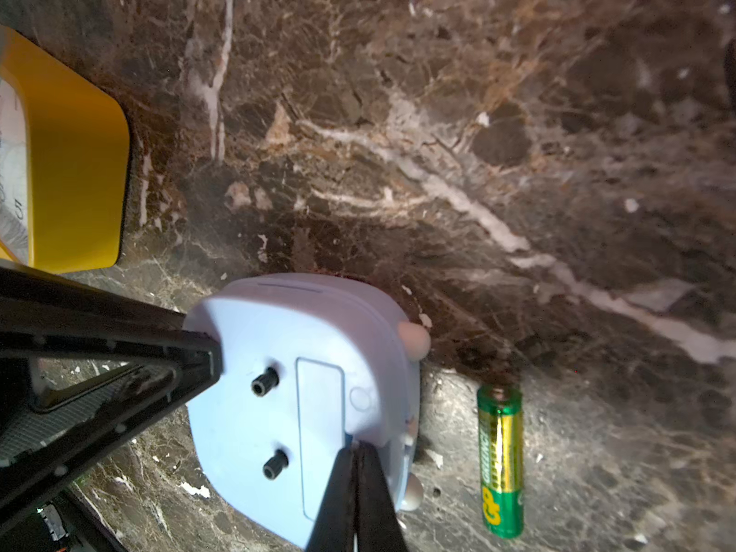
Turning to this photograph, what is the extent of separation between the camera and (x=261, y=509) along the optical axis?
11.6cm

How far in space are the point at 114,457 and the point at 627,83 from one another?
14.91 inches

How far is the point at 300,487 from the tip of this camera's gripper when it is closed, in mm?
27

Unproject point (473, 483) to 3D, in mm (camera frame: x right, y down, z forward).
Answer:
(41, 76, 122)

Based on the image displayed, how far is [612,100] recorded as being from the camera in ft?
0.284

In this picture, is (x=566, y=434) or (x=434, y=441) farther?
(x=434, y=441)

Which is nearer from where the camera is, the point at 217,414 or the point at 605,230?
the point at 605,230

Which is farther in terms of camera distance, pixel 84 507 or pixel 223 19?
pixel 84 507

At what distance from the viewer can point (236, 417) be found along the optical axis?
0.112 m

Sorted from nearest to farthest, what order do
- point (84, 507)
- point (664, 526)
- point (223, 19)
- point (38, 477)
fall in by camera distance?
point (38, 477), point (664, 526), point (223, 19), point (84, 507)

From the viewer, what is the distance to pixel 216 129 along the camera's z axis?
0.141 metres

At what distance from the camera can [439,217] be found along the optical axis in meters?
0.109

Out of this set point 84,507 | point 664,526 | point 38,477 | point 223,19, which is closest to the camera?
point 38,477

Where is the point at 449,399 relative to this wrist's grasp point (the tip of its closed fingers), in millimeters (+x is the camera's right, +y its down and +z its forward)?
(35, -8, 26)

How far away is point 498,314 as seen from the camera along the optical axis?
0.107 metres

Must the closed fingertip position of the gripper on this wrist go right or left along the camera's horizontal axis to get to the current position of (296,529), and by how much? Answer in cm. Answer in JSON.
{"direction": "left", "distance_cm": 2.3}

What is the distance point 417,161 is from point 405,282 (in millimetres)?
40

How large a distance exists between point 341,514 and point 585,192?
10.1 cm

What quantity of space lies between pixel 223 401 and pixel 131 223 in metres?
0.133

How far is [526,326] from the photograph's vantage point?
105 mm

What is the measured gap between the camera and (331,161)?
121mm

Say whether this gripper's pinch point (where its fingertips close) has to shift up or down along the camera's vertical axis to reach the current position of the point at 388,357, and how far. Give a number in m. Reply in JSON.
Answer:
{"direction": "up", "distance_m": 0.030}

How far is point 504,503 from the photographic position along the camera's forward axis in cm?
10.5

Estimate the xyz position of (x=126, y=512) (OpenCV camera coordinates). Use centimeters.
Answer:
(-21.7, 19.7, 26.0)

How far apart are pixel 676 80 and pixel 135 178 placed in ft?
0.745

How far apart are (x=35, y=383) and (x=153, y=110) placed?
12.6 cm

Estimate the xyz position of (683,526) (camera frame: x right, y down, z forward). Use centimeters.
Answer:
(9.6, 7.1, 9.7)
